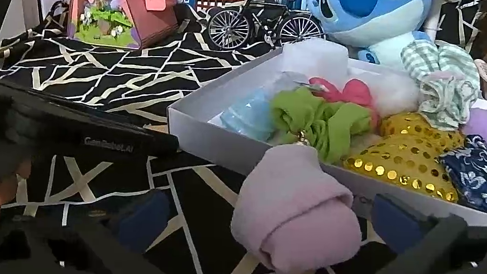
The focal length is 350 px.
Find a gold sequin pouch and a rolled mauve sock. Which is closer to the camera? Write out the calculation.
Gold sequin pouch: pixel (406, 158), depth ≈ 22.2 cm
Rolled mauve sock: pixel (298, 219), depth ≈ 16.1 cm
Comparison: 16.1 < 22.2
Closer to the camera: rolled mauve sock
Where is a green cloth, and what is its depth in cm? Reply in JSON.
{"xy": [319, 123], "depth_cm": 26.4}
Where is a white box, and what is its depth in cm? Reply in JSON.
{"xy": [202, 135], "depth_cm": 26.1}
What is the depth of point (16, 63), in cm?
43.8
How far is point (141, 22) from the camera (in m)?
0.507
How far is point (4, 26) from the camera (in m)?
0.477
